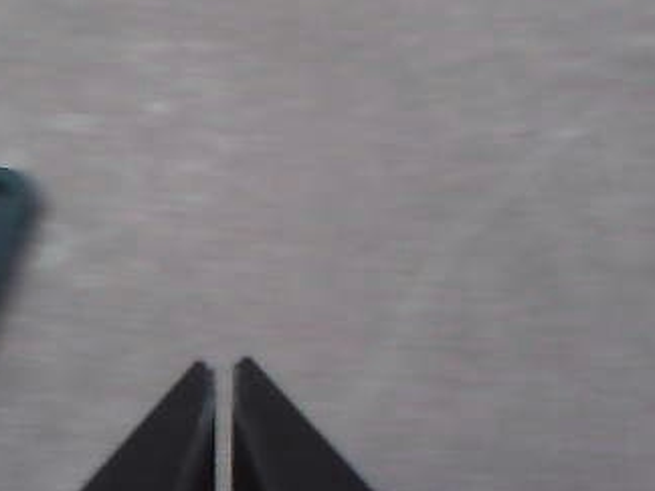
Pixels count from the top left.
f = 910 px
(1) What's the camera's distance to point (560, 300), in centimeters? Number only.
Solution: 36.0
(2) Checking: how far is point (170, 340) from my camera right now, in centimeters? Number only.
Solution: 31.6
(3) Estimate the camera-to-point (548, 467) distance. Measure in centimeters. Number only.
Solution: 29.1
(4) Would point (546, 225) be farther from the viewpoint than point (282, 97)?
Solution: no
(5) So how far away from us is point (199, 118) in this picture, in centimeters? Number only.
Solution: 45.2
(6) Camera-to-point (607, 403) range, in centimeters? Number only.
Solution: 31.6
